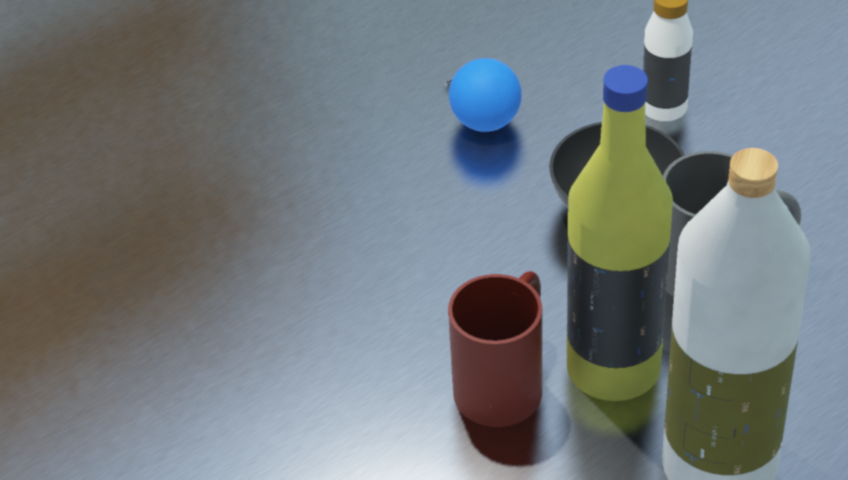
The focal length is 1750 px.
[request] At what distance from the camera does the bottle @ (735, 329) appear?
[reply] 1.17 meters
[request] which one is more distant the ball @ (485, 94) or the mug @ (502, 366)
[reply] The ball
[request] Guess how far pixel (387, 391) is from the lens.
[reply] 1.41 meters
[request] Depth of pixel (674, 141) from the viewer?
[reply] 1.53 meters
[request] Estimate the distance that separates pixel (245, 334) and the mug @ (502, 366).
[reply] 0.25 meters
